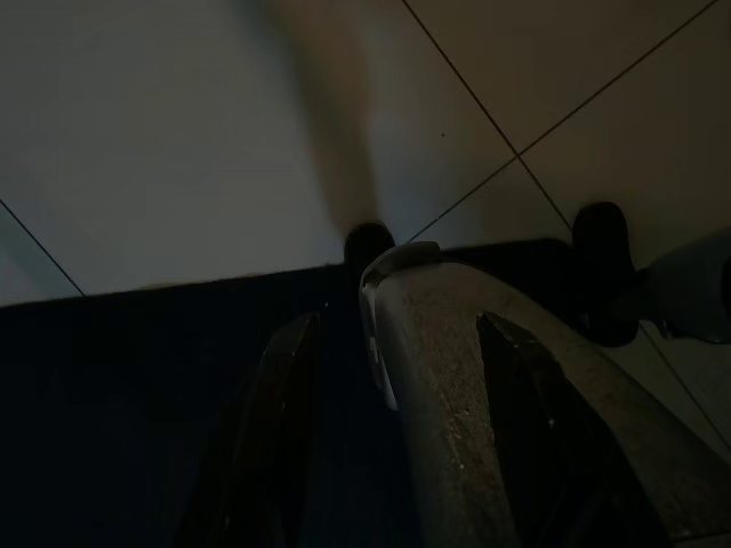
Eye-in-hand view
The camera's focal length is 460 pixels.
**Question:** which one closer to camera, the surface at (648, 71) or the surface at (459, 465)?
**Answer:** The surface at (459, 465).

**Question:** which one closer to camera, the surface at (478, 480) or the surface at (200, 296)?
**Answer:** The surface at (478, 480).

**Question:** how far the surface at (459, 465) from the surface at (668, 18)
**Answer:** 657 millimeters.

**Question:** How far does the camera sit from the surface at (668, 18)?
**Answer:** 544 millimeters.

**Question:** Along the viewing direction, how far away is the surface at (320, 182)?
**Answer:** 572 millimeters.

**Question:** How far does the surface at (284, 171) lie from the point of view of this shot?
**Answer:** 569 millimeters.

